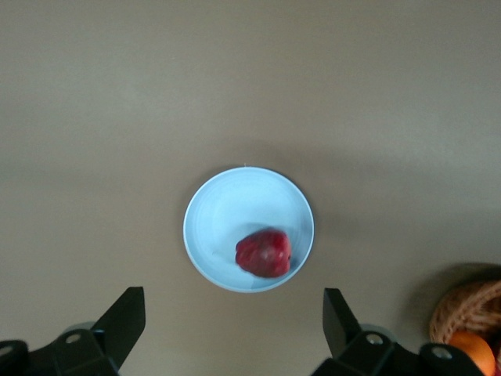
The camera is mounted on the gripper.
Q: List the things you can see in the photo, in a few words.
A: blue plate, red fruit, wicker basket, orange fruit, gripper fingers
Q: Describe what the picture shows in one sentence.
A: A dark red fruit sits on a round light blue plate on a plain surface, with a wicker basket holding an orange item at the lower right and two black gripper fingers at the bottom edge.
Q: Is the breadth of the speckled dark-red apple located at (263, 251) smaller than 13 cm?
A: yes
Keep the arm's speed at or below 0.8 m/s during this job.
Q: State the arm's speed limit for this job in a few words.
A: 0.8 m/s
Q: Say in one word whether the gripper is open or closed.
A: open
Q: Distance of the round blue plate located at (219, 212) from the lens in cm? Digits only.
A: 47.6
